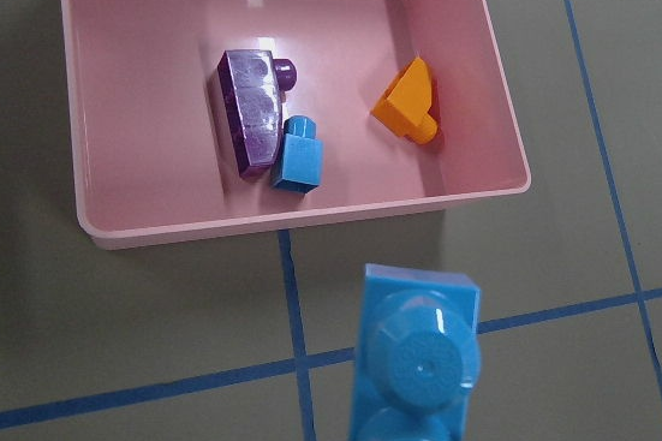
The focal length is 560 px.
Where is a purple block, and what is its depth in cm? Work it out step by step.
Location: (254, 78)
Endpoints: (252, 49), (274, 161)
Size in pixels = √((274 - 252)² + (161 - 49)²) = 114 px
True size ≈ 9.2 cm
Distance = focal length × true size / size in pixels = 560 × 9.2 / 114 = 45.2 cm
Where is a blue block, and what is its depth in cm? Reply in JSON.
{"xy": [417, 353], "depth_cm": 14.0}
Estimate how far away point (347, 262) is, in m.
0.466
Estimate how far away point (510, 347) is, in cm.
51.6
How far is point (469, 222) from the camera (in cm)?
53.3
